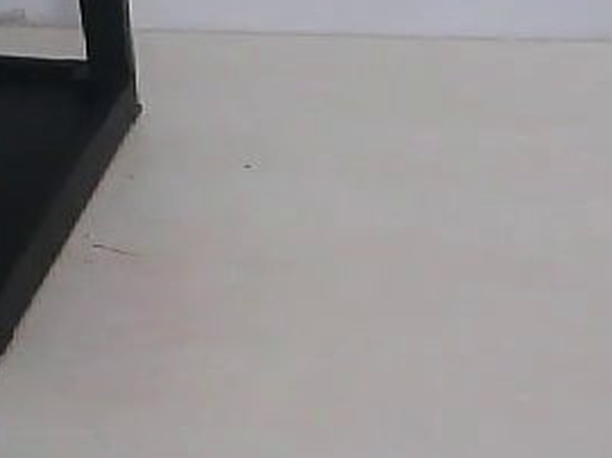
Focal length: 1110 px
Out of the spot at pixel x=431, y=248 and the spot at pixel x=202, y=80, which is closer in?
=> the spot at pixel x=431, y=248
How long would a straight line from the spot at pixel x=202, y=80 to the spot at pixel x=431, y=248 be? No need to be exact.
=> 21 centimetres
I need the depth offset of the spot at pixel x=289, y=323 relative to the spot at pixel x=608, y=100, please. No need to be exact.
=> -16 centimetres
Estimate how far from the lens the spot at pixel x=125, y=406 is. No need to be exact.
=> 40 centimetres
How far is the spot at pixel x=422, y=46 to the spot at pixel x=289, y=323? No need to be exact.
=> 28 centimetres
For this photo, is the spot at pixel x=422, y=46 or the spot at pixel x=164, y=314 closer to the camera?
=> the spot at pixel x=164, y=314
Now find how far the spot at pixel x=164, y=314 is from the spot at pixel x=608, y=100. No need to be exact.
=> 29 centimetres
